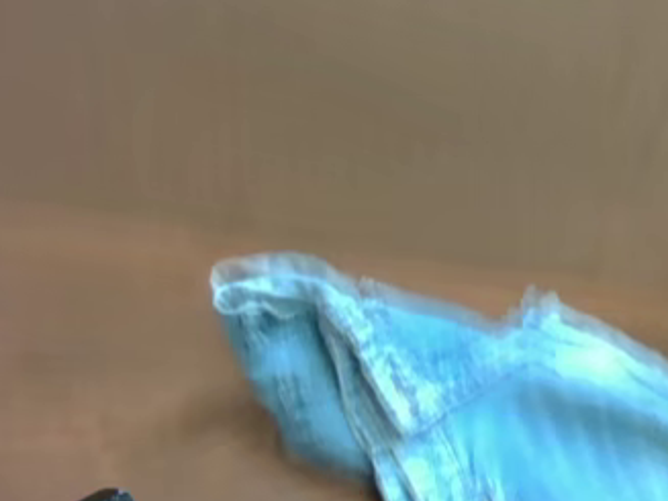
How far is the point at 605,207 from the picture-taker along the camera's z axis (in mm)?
687

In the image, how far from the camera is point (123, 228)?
68.6 centimetres

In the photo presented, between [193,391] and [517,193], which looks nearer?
[193,391]

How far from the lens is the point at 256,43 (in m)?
0.597

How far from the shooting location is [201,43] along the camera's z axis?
597 mm

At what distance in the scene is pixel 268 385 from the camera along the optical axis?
44.7cm

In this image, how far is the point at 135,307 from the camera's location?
591mm

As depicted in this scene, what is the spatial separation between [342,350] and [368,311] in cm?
3.0

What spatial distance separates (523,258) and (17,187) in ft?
1.638

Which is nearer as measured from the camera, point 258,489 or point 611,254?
point 258,489

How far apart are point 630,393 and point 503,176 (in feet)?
0.884

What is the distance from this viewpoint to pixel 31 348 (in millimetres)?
535

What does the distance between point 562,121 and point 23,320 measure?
501 millimetres

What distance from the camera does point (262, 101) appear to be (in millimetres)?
624

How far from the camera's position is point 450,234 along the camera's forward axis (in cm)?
70.0

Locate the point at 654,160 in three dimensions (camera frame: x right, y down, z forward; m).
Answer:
(0.337, -0.097, 0.659)

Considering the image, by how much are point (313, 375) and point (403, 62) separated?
30.8 centimetres

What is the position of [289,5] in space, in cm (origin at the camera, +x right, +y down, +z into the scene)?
(-3.4, -20.4, 58.1)

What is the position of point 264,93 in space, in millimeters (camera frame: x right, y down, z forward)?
(-58, -139, 620)

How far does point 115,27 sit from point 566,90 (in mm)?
398
